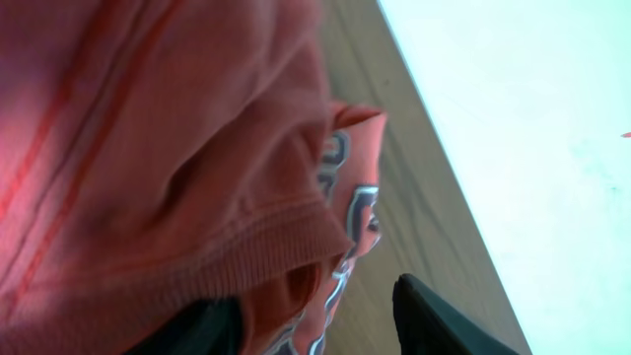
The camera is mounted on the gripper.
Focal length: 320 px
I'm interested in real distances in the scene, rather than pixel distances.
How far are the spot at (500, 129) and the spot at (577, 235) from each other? Measured point to point, the spot at (500, 129) and the spot at (577, 235) are 14.6 centimeters apart.
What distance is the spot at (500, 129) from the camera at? The distance from the camera to the spot at (500, 129) is 35.0 centimeters.
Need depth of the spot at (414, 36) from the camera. The distance from the camera to the spot at (414, 36) is 36.0 centimeters.
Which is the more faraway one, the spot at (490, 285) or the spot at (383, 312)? Measured from the camera, the farther of the spot at (490, 285) and the spot at (383, 312) is the spot at (490, 285).
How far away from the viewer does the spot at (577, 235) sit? The z-distance from the camera to the spot at (577, 235) is 35.2 centimeters.
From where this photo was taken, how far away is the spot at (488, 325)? The spot at (488, 325) is at a depth of 40.9 centimeters.
